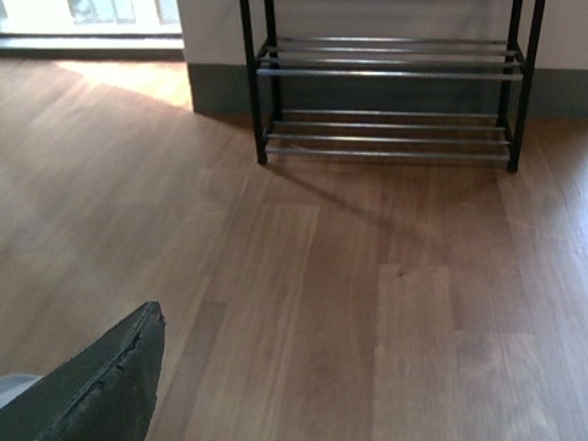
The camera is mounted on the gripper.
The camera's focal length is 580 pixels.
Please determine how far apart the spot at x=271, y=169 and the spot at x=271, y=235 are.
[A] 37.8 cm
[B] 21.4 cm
B
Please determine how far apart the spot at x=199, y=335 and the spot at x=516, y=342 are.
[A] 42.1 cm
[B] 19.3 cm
A
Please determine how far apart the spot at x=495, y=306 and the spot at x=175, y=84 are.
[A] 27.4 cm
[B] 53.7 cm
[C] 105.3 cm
C
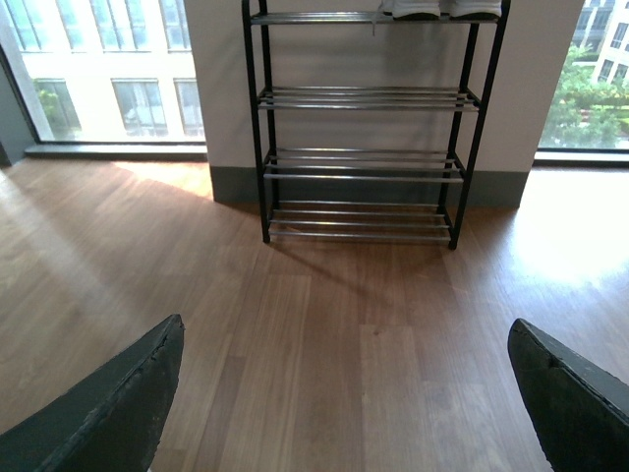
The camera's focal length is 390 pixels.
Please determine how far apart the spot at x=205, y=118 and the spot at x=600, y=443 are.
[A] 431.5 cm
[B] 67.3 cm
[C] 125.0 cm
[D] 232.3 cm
C
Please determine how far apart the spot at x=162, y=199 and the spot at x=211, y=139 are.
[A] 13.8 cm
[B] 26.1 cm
B
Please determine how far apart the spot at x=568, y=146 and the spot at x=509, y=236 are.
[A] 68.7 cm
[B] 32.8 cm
A
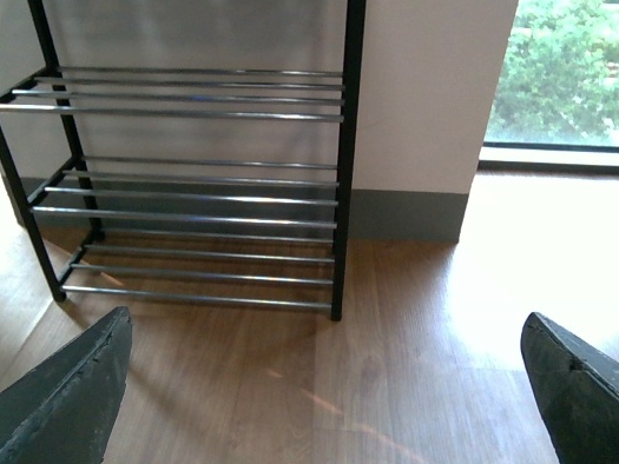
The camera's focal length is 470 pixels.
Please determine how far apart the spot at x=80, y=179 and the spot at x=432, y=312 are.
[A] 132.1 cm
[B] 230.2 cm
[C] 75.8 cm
C
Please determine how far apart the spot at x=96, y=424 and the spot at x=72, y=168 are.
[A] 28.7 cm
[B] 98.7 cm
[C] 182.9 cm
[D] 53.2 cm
B
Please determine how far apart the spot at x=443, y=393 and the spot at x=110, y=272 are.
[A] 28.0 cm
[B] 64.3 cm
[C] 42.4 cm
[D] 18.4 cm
B
